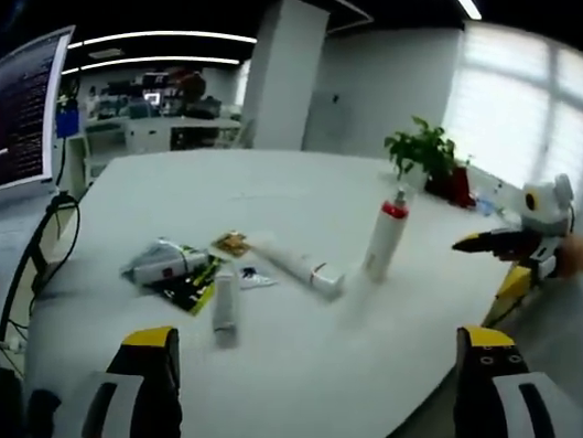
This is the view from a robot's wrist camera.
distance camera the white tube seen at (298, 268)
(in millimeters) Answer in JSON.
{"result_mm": 351}

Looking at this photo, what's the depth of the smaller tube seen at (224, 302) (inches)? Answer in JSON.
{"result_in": 10.1}

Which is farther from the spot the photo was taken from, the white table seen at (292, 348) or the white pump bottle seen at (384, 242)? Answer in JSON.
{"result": "white pump bottle"}

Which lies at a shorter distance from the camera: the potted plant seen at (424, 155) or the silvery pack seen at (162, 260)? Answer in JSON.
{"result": "silvery pack"}

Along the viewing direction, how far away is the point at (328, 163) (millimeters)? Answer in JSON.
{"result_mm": 1140}

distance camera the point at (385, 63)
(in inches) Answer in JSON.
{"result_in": 98.8}

